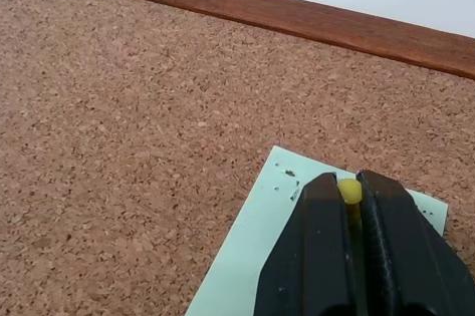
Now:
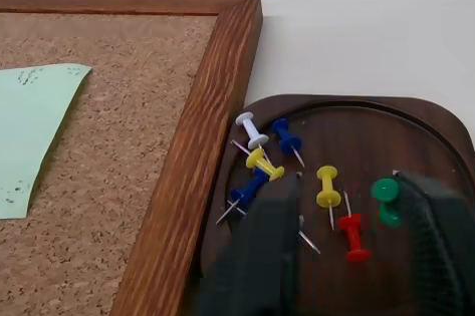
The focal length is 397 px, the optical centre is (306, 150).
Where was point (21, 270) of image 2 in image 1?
out of view
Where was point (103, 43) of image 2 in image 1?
[427, 125]
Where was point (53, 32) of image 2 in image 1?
[344, 83]
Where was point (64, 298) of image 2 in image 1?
out of view
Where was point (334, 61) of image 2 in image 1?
out of view
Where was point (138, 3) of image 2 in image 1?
[468, 56]
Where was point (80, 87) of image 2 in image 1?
hidden
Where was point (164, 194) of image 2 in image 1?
out of view
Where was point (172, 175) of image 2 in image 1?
out of view
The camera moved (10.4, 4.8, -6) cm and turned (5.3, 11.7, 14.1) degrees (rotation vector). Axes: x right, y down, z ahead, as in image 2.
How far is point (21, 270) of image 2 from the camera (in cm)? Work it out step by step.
Same point in image 1: out of view, so can't triangulate
Estimated depth ≈ 11.3 cm
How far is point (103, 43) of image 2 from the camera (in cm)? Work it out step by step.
Same point in image 1: (427, 125)
Lens distortion: small
With the camera's turn undone = (427, 125) rotated by (-5.3, -11.7, -14.1) degrees = (338, 144)
Shift in x = 338 - 103 = 235 px
Pixels from centre = 338 - 306 = 32 px
Depth = (focal length * move right - pixels from centre * move ahead) / shift = (397 * 10.4 - 32 * (-6)) / 235 = (4128.8 - (-192)) / 235 = 4320.8 / 235 = 18.4 cm
